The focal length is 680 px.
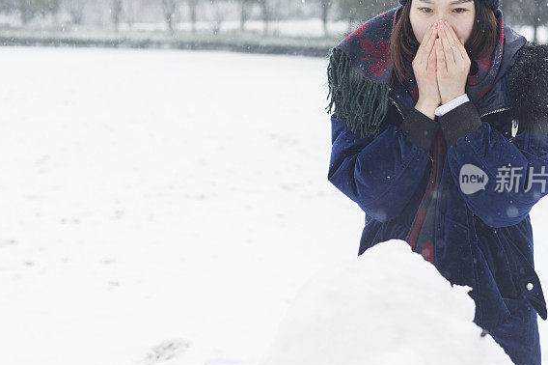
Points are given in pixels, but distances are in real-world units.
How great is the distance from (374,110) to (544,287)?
12.9 feet

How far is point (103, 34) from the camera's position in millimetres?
34925

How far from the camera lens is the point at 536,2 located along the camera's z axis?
23.5m

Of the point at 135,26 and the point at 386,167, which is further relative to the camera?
the point at 135,26

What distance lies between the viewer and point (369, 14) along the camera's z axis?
76.6 feet

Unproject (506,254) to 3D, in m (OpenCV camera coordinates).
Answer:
(0.60, 0.19, 1.75)

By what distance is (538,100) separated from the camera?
1.61 m

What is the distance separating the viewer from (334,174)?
5.73 ft

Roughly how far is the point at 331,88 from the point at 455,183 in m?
0.40

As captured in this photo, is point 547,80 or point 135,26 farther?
point 135,26

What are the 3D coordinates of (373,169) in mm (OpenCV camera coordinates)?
(243, -32, 1645)

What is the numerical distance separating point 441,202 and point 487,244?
176mm

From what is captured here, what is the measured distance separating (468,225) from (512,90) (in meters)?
0.35

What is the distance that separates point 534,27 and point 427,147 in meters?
23.9

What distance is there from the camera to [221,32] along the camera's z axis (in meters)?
36.0

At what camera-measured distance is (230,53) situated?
92.3 ft

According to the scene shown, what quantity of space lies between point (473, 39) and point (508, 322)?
73cm

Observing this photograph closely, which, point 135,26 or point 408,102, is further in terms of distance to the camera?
point 135,26

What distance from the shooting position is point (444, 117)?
162 centimetres

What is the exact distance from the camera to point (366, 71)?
1.70 metres

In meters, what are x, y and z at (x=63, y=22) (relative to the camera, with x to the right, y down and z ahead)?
(-12.42, -9.41, 40.27)
